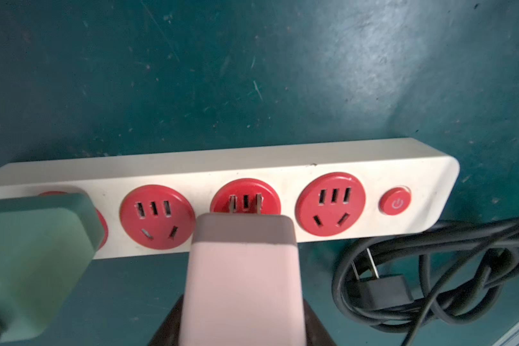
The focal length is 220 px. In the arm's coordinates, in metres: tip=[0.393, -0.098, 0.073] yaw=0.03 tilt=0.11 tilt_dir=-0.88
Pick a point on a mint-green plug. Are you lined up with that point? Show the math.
Mint-green plug: pixel (22, 259)
Going straight down, the gripper lands at: (236, 213)
Offset right in the picture ~ -0.069 m
Offset up in the picture ~ 0.040 m (as if seen from straight overhead; perspective puts the point's pixel below the landing spot)
Picture right, in the arm's axes = (cos(yaw), sin(yaw)) = (cos(0.03), sin(0.03)) = (1.000, 0.030)
Picture up, in the arm's axes = (-sin(yaw), cos(yaw)) = (-0.030, 1.000)
Move = offset right * picture right + offset up * picture up = -0.069 * (1.000, 0.030) + 0.040 * (-0.030, 1.000) = (-0.070, 0.038) m
New position = tip + move = (0.393, -0.098) + (-0.070, 0.038) = (0.323, -0.060) m
Length of the move = sqrt((-0.070)**2 + 0.038**2) = 0.080 m
Lined up (within 0.02 m)? 0.080 >= 0.02, so no
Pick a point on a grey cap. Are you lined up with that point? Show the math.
Grey cap: pixel (245, 229)
Going straight down, the gripper lands at: (236, 213)
Offset right in the picture ~ 0.001 m
Offset up in the picture ~ 0.037 m (as if seen from straight overhead; perspective puts the point's pixel below the landing spot)
Picture right, in the arm's axes = (cos(yaw), sin(yaw)) = (cos(0.03), sin(0.03)) = (1.000, 0.030)
Picture up, in the arm's axes = (-sin(yaw), cos(yaw)) = (-0.030, 1.000)
Move = offset right * picture right + offset up * picture up = 0.001 * (1.000, 0.030) + 0.037 * (-0.030, 1.000) = (0.000, 0.037) m
New position = tip + move = (0.393, -0.098) + (0.000, 0.037) = (0.393, -0.061) m
Length of the move = sqrt(0.000**2 + 0.037**2) = 0.037 m
Lined up (within 0.02 m)? 0.037 >= 0.02, so no
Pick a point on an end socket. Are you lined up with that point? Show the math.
End socket: pixel (104, 223)
Going straight down, the gripper lands at: (236, 213)
Offset right in the picture ~ -0.067 m
Offset up in the picture ~ 0.021 m (as if seen from straight overhead; perspective puts the point's pixel below the landing spot)
Picture right, in the arm's axes = (cos(yaw), sin(yaw)) = (cos(0.03), sin(0.03)) = (1.000, 0.030)
Picture up, in the arm's axes = (-sin(yaw), cos(yaw)) = (-0.030, 1.000)
Move = offset right * picture right + offset up * picture up = -0.067 * (1.000, 0.030) + 0.021 * (-0.030, 1.000) = (-0.068, 0.019) m
New position = tip + move = (0.393, -0.098) + (-0.068, 0.019) = (0.325, -0.079) m
Length of the move = sqrt((-0.068)**2 + 0.019**2) = 0.071 m
Lined up (within 0.02 m)? 0.071 >= 0.02, so no
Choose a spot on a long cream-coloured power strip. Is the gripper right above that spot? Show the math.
Long cream-coloured power strip: pixel (271, 166)
Going straight down, the gripper lands at: (236, 213)
Offset right in the picture ~ 0.016 m
Offset up in the picture ~ 0.046 m
Picture right, in the arm's axes = (cos(yaw), sin(yaw)) = (cos(0.03), sin(0.03)) = (1.000, 0.030)
Picture up, in the arm's axes = (-sin(yaw), cos(yaw)) = (-0.030, 1.000)
Move = offset right * picture right + offset up * picture up = 0.016 * (1.000, 0.030) + 0.046 * (-0.030, 1.000) = (0.015, 0.046) m
New position = tip + move = (0.393, -0.098) + (0.015, 0.046) = (0.408, -0.052) m
Length of the move = sqrt(0.015**2 + 0.046**2) = 0.048 m
Lined up (within 0.02 m)? 0.048 >= 0.02, so no
